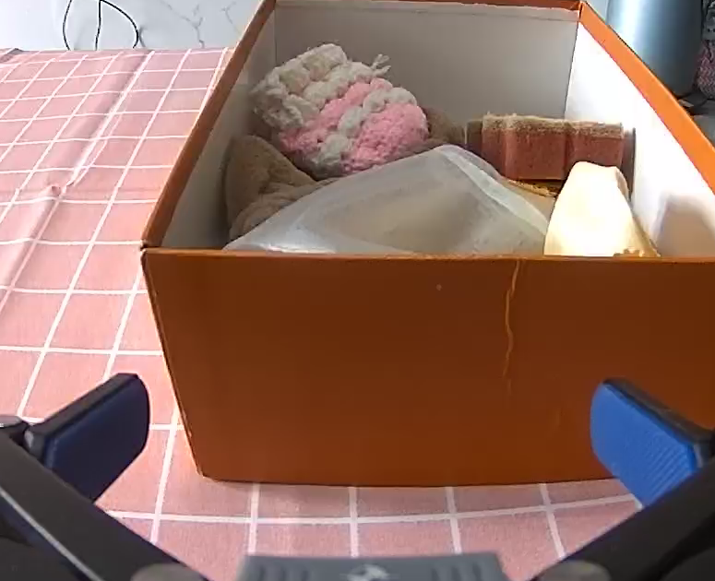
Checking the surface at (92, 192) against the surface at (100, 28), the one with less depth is the surface at (92, 192).
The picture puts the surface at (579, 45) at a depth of 43 cm.
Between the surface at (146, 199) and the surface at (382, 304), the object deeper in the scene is the surface at (146, 199).
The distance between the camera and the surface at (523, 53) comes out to 45 cm.
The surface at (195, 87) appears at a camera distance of 59 cm.
